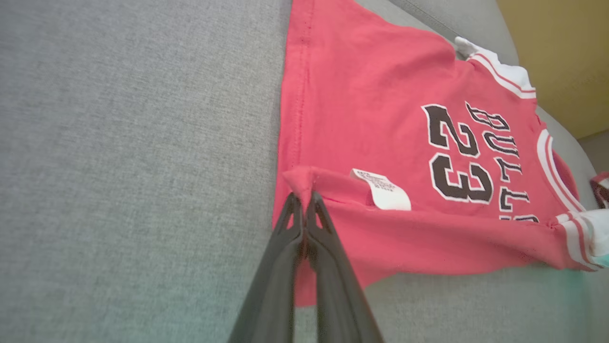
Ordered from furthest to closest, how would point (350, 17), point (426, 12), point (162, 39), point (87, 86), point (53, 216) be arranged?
point (426, 12) > point (350, 17) > point (162, 39) > point (87, 86) > point (53, 216)

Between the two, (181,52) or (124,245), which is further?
(181,52)

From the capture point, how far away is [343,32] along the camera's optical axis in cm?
19.9

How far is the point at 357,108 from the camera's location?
0.183m

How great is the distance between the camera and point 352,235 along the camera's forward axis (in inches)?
5.05

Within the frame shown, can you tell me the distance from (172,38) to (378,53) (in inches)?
6.60

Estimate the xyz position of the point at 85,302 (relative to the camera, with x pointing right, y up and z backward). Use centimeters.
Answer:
(-9.5, -5.3, -9.6)

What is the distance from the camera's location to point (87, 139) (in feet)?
0.367

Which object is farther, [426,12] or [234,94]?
[426,12]

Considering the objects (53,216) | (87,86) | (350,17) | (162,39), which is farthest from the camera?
(350,17)

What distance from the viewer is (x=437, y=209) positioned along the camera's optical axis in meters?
0.186

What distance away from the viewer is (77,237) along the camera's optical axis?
100mm

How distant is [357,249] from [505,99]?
331 mm

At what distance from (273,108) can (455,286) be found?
195mm

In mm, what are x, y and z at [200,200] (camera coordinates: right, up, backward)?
(-56, -10, -124)

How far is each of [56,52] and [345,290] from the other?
0.611 ft

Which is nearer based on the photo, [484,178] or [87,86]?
[87,86]

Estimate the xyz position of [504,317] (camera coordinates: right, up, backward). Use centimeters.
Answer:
(17.9, -12.2, -19.8)

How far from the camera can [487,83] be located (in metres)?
0.289

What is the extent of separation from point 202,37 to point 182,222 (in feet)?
0.405

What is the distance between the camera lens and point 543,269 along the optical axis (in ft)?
0.786

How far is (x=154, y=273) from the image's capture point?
0.109 meters
